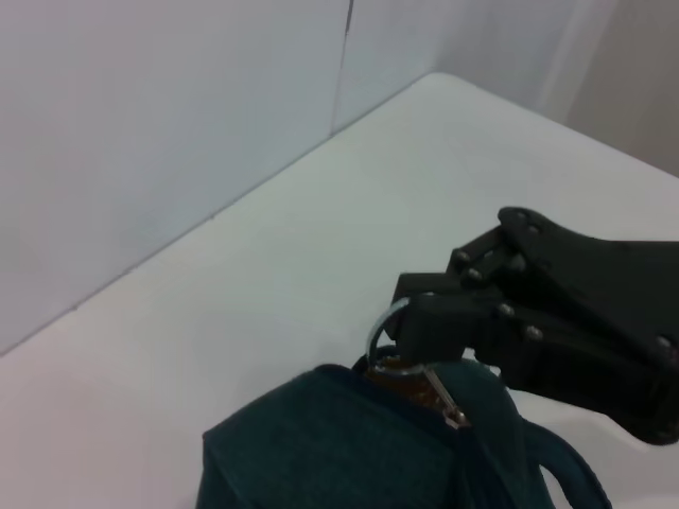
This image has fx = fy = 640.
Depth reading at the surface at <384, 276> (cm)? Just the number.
51.2

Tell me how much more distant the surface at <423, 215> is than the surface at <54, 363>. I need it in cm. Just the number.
15.2

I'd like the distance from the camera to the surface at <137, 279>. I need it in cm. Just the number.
47.6

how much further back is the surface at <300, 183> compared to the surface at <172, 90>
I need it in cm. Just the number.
16.5

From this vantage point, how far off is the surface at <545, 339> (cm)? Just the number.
20.8

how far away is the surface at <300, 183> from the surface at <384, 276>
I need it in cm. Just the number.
12.5

